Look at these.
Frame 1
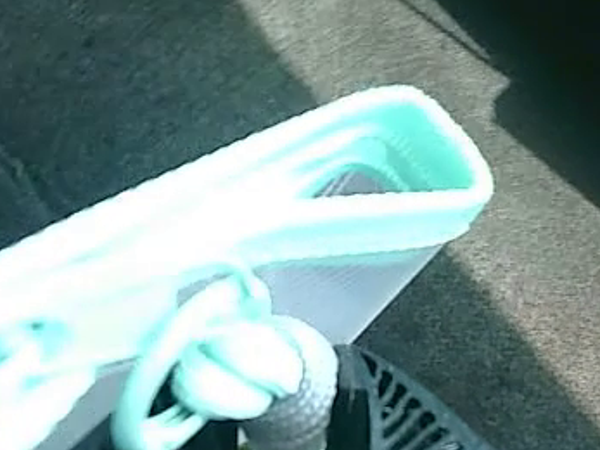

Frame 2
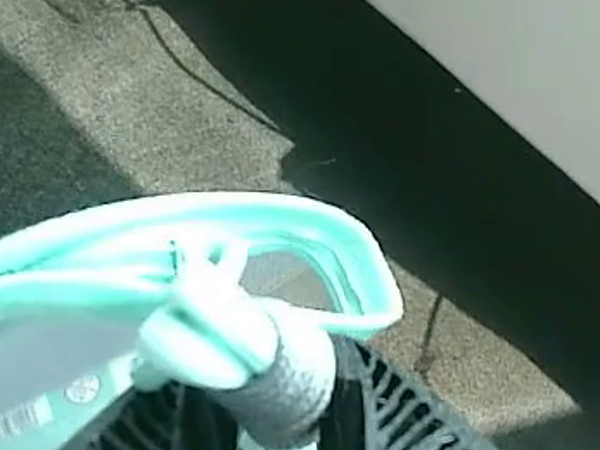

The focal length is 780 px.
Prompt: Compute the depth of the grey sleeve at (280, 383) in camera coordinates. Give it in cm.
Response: 11.2 centimetres

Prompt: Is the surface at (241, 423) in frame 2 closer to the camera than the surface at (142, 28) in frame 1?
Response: yes

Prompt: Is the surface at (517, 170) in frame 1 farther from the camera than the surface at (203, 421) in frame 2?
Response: yes

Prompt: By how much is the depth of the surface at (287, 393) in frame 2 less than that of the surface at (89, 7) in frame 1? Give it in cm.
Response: 22.0 centimetres

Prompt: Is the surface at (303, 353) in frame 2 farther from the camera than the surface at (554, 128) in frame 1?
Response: no

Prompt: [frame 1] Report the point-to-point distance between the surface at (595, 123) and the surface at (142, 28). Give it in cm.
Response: 20.0 centimetres

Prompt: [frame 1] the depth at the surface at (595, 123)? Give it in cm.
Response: 34.1 centimetres

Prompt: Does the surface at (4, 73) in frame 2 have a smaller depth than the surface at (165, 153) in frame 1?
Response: no

